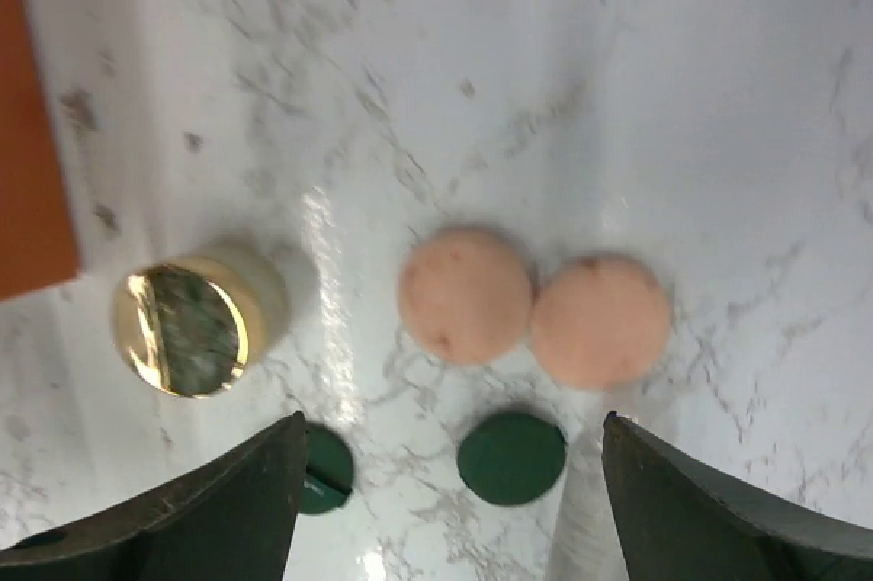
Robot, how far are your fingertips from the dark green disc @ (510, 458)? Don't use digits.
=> One hundred twenty-six millimetres.
